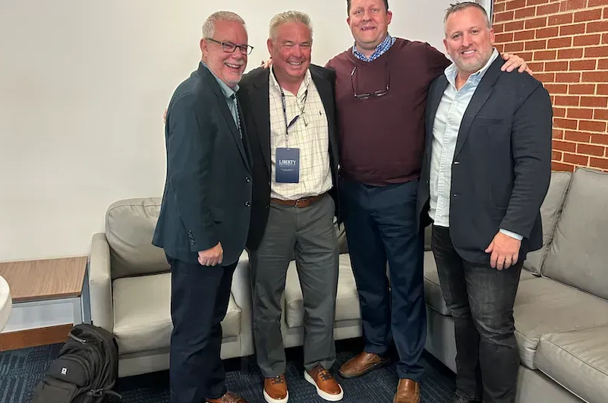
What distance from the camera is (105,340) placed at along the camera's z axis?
239 centimetres

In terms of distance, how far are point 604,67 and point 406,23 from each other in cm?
126

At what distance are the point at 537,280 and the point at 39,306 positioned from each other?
8.82ft

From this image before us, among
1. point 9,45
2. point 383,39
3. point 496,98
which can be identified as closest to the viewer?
point 496,98

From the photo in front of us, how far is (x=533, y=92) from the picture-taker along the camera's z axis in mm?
1877

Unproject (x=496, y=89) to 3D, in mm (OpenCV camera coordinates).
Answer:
(690, -402, 1918)

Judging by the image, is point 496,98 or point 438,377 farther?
point 438,377

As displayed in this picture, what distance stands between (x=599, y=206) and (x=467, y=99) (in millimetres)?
988

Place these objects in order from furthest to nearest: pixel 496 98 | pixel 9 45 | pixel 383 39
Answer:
1. pixel 9 45
2. pixel 383 39
3. pixel 496 98

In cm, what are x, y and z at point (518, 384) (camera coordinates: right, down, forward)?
(87, 74, 219)

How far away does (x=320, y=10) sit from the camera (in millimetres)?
3309

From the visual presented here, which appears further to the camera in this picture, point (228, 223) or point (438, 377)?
point (438, 377)

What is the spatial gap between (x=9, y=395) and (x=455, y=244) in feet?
7.16

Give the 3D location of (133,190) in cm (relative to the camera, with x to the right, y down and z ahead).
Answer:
(-99, -6, 319)

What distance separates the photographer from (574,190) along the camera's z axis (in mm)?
2652

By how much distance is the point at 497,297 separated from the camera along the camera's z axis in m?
2.02

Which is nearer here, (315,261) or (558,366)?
(558,366)

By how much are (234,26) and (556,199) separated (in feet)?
6.05

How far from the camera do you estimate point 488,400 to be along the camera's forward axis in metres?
2.14

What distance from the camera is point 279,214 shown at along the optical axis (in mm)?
2298

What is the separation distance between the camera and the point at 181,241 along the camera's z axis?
1.96m

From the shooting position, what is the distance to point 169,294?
272 cm

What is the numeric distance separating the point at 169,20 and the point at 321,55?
923 mm
